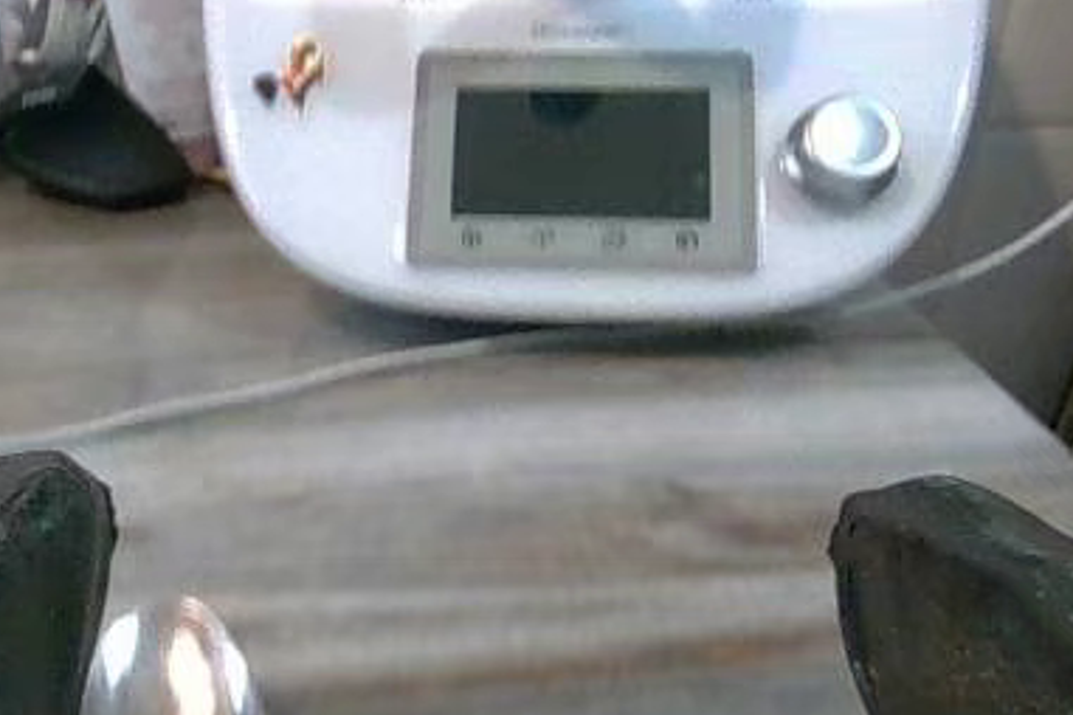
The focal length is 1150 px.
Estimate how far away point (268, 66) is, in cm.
43.1
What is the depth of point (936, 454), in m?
0.338
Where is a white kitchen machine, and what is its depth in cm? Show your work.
Pixel: (595, 38)
Edges: (209, 60), (984, 60)
Apparent size = 984 - 209 = 775 px
True size: about 27.6 cm
Distance from the camera = focal length * true size / apparent size = 1150 * 27.6 / 775 = 41.0 cm
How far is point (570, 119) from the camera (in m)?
0.411
